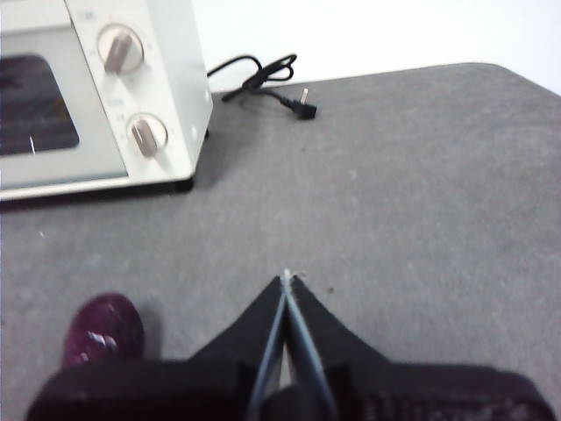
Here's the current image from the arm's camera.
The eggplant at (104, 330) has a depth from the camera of 237 mm.
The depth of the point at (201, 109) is 482 mm.
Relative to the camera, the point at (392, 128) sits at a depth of 527 mm.
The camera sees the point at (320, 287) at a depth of 298 mm.
